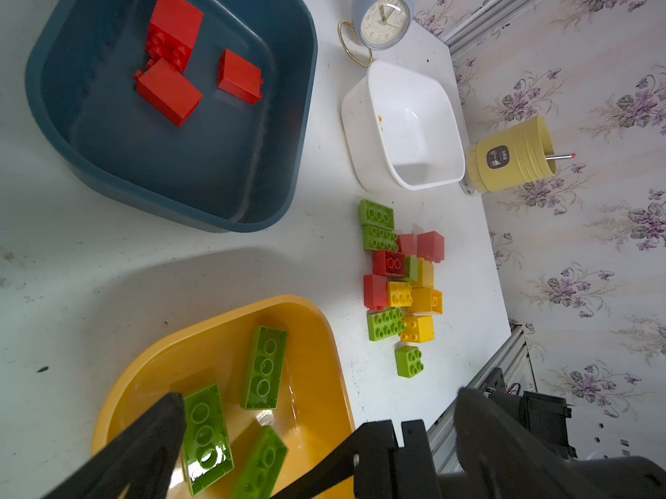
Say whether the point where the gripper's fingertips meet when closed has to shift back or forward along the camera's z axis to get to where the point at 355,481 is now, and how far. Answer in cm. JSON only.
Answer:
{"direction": "forward", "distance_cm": 6.2}

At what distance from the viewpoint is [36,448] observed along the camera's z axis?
0.529 ft

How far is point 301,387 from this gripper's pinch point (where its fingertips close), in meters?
0.196

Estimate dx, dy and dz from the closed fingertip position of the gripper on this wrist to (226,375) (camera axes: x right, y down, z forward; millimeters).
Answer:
(-88, 51, 144)

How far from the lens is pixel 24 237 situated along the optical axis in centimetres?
16.9

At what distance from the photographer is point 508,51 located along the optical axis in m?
0.709

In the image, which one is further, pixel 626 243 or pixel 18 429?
pixel 626 243

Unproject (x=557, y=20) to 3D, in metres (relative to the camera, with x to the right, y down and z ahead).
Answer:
(0.498, -0.478, 0.637)

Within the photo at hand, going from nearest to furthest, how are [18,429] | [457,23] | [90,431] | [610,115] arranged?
[18,429] < [90,431] < [610,115] < [457,23]

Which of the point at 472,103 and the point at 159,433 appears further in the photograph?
the point at 472,103

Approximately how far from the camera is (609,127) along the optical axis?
0.613 metres

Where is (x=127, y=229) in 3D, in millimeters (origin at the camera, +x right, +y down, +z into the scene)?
(-156, -14, 206)

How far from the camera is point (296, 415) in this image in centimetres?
27.7

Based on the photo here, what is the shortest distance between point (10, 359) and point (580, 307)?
94.8 cm

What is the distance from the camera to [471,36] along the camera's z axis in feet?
2.424

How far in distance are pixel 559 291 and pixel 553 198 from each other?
0.705ft

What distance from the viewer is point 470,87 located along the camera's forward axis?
77.9 centimetres

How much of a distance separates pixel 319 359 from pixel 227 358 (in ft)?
0.261

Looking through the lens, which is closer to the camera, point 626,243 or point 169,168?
point 169,168

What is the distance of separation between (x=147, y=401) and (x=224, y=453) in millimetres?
70

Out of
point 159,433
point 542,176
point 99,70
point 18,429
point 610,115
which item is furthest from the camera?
point 610,115

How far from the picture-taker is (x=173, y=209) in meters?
0.171

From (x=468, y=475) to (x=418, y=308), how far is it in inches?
13.09

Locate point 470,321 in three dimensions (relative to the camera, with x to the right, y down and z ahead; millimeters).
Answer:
(274, 135, 574)

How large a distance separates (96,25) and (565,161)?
855 millimetres

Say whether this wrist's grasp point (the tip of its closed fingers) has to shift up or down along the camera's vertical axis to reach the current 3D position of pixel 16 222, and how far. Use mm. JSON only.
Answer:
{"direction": "up", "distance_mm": 65}

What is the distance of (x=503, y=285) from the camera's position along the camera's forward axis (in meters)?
0.799
